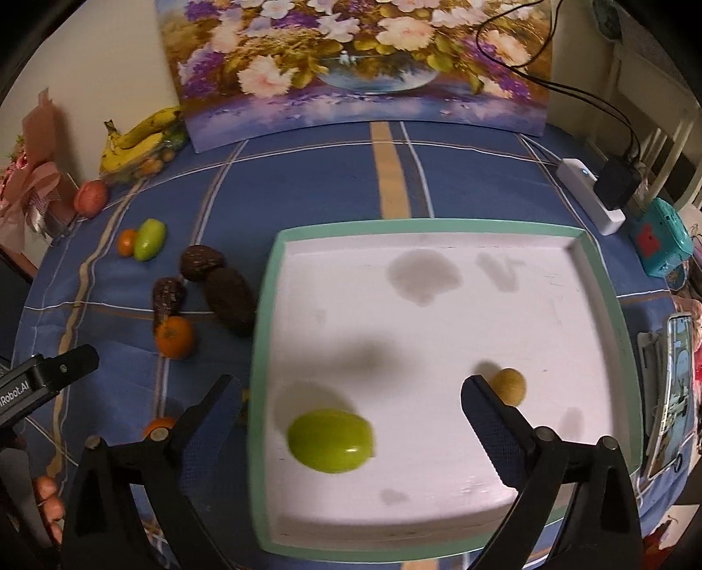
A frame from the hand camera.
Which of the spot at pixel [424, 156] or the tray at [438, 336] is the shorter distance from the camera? The tray at [438, 336].
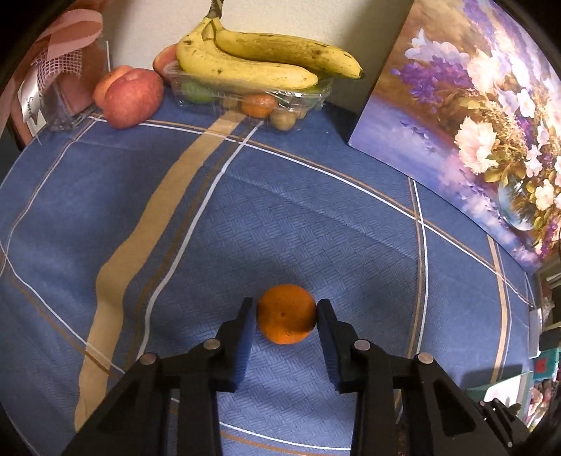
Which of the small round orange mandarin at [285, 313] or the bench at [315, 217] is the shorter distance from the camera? The small round orange mandarin.
